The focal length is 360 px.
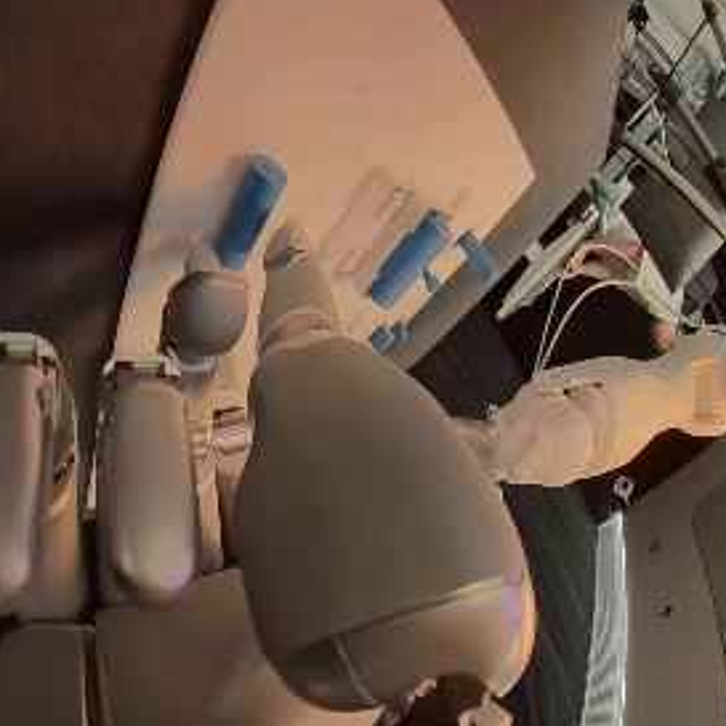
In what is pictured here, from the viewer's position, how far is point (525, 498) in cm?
194.3

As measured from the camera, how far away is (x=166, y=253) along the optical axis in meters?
0.12

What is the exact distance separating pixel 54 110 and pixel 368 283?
19.1cm

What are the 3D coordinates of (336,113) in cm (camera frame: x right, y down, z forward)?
(-0.7, -7.8, 12.6)

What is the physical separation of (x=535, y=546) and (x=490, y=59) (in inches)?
83.39

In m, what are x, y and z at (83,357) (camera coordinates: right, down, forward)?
(-0.126, -0.002, 0.129)

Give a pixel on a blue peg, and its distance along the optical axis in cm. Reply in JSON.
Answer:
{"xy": [251, 208], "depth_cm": 11.6}

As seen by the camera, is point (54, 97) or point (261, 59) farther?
point (261, 59)

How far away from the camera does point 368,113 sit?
0.14 meters

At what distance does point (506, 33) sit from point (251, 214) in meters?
0.16

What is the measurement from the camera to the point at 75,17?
4.8 centimetres

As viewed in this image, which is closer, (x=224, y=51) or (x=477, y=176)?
(x=224, y=51)

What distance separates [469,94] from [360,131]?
0.08 metres

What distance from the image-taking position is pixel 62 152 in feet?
0.22

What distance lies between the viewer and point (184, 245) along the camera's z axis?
0.406ft

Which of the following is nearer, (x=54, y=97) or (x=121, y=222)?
(x=54, y=97)

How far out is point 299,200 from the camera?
15.1 cm

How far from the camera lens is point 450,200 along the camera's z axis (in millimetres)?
261
